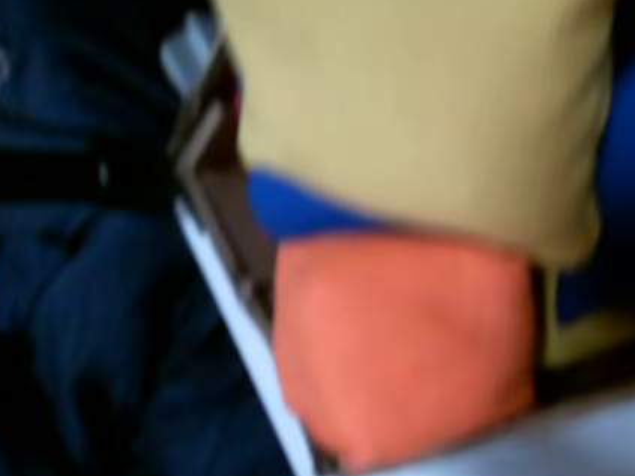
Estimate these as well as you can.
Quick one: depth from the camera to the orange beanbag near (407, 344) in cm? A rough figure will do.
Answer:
12
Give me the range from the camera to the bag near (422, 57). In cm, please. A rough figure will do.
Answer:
9
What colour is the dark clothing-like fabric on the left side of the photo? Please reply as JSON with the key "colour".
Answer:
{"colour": "dark navy"}
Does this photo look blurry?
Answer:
Yes, it's quite blurry.
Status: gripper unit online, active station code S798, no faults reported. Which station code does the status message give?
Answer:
The active station code is S798.
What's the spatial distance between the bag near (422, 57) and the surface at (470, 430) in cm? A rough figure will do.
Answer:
8
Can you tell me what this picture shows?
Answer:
It is a blurry close-up of soft, beanbag-like objects in tan, orange and blue, with dark navy fabric to the left.
